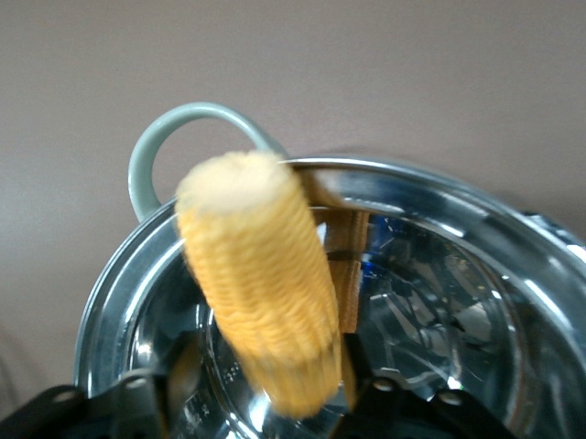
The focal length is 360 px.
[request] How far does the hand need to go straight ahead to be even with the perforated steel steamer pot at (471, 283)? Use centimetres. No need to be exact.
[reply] The perforated steel steamer pot at (471, 283): 2 cm.
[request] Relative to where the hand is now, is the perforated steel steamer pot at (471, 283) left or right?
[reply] Looks like right.
